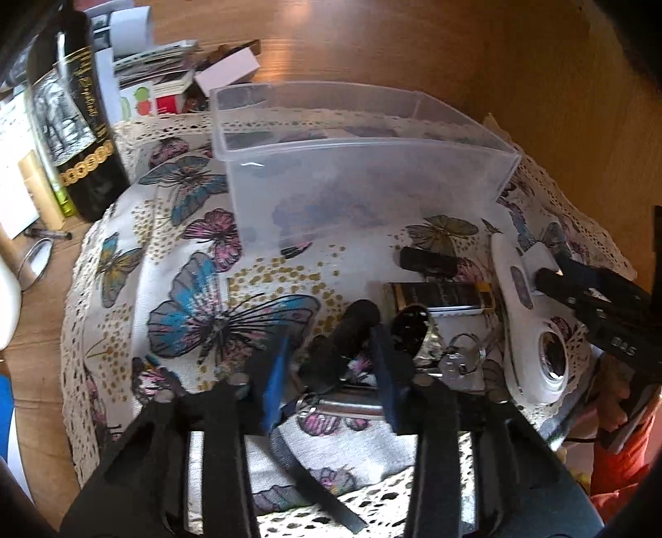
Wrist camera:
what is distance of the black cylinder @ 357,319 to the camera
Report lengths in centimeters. That's 12.2 centimeters.
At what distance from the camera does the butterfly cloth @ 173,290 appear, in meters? It's 0.127 meters away.
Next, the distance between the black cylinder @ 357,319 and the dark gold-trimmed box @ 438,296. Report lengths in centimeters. Straight line: 5.5 centimeters.
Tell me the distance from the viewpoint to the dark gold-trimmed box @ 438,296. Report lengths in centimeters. 14.1 centimeters or so.
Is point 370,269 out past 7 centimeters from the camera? Yes.
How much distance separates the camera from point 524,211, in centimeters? 25.1 centimeters.
